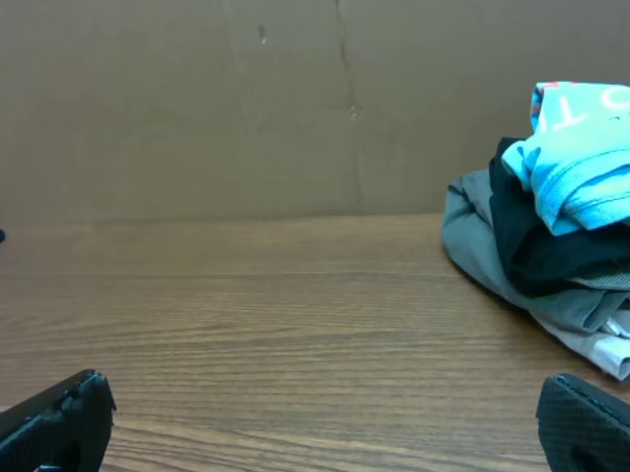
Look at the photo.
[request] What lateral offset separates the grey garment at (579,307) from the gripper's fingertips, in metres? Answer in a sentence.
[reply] The lateral offset of the grey garment at (579,307) from the gripper fingertips is 0.182 m to the right.
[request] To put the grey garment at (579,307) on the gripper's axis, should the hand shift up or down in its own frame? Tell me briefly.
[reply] You'd move down.
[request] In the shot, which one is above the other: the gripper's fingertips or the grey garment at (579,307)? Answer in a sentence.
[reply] The grey garment at (579,307) appears above the gripper's fingertips in the shot.
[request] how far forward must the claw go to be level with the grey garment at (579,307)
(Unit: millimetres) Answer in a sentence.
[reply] Counting only the direction the gripper points, the grey garment at (579,307) is ahead of the jaw tips by 203 mm.
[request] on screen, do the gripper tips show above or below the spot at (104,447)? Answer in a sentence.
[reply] The gripper tips appear above the spot at (104,447) in the frame.
